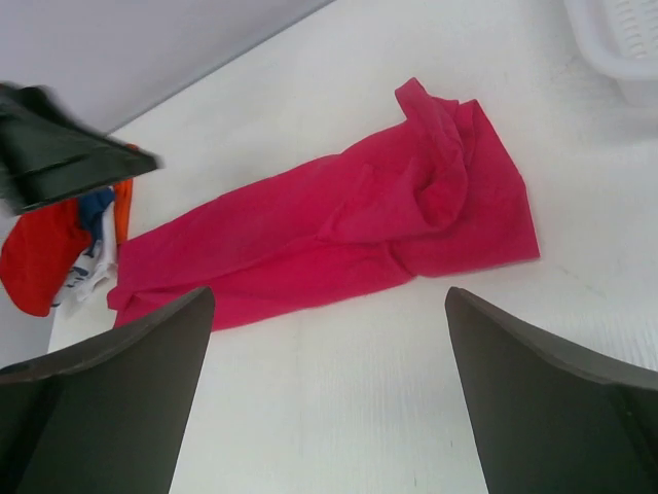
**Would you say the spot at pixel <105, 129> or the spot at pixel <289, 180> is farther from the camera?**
The spot at pixel <105, 129>.

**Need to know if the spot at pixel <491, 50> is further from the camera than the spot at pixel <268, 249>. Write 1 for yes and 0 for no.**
0

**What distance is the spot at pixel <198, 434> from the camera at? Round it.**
About 49 centimeters.

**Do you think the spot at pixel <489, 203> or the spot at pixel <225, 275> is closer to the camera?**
The spot at pixel <489, 203>.

